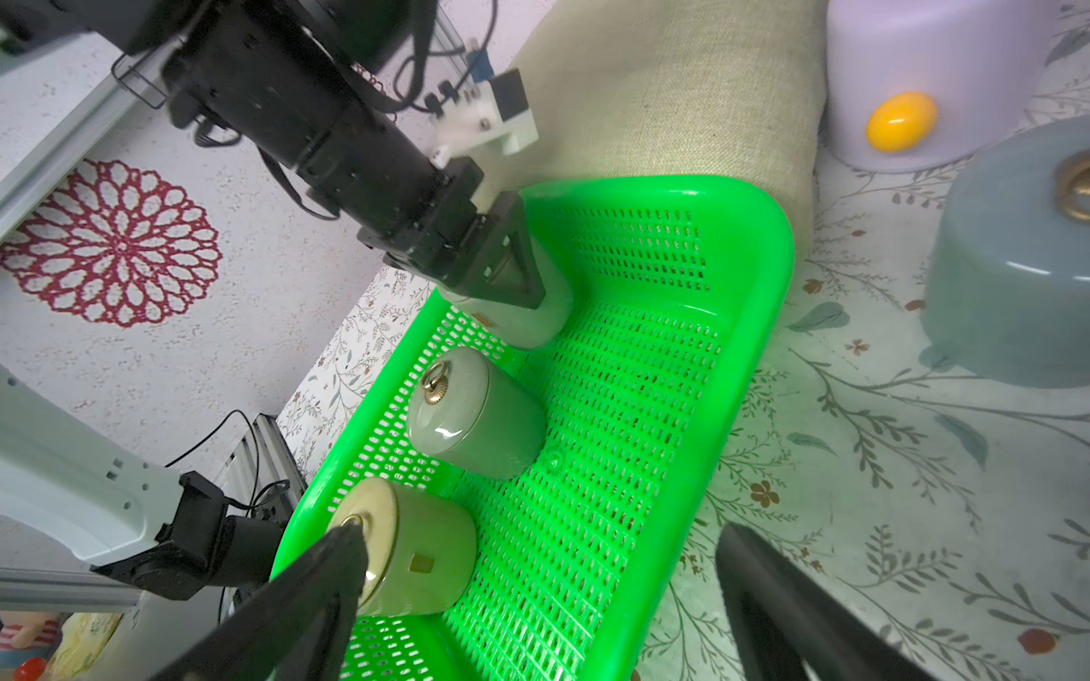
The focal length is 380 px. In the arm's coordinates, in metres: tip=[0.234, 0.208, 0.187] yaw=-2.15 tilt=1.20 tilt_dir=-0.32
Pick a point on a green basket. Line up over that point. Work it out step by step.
Green basket: pixel (675, 251)
Where the gripper would land: (659, 590)
Offset right in the picture ≈ 0.038 m
Offset up in the picture ≈ 0.200 m
Picture right, in the arm's axes = (cos(yaw), sin(yaw)) = (cos(-2.15), sin(-2.15)) = (-0.547, -0.837)
Picture up, in the arm's axes = (-sin(yaw), cos(yaw)) = (0.837, -0.547)
Move = offset right * picture right + offset up * picture up = 0.038 * (-0.547, -0.837) + 0.200 * (0.837, -0.547) = (0.147, -0.141) m
Goal = tip + move = (0.234, 0.208) + (0.147, -0.141) = (0.381, 0.067) m
Distance to move = sqrt(0.147^2 + (-0.141)^2) = 0.204 m
Lined up before moving (within 0.02 m)? 0.204 >= 0.02, so no
